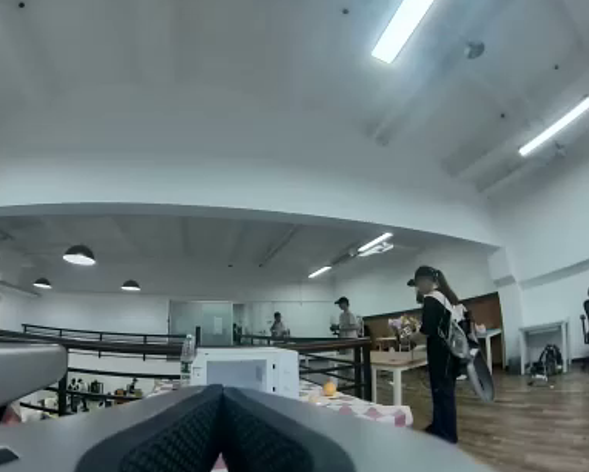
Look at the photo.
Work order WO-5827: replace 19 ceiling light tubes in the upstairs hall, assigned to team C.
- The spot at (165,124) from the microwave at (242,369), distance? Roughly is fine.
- 7 feet
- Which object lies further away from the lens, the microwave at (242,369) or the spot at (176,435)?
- the microwave at (242,369)
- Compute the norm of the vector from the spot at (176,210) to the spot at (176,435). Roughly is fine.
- 7 feet
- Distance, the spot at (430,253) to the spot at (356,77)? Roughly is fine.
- 13 feet
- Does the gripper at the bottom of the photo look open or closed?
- It looks closed, with its two dark textured fingers meeting in the middle.
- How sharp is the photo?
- The photo is rather soft and grainy, so distant details are hard to make out.
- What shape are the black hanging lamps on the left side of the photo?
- They are dome-shaped, like shallow upturned bowls.
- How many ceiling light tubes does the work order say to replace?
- 19 tubes
